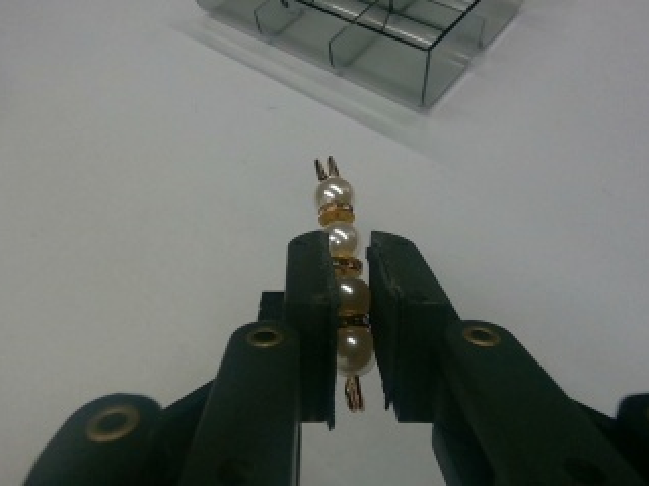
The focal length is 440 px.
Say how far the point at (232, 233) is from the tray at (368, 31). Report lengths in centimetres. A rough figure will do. Roughly 17 centimetres.
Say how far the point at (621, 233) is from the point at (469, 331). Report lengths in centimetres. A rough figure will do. Roughly 17 centimetres.
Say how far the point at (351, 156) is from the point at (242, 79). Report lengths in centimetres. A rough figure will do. Roughly 10 centimetres.
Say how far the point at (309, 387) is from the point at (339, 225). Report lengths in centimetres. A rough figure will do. Roughly 5 centimetres.
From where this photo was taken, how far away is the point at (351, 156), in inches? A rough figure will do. Close to 9 inches.
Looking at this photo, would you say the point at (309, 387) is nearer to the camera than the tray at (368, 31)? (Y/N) Y
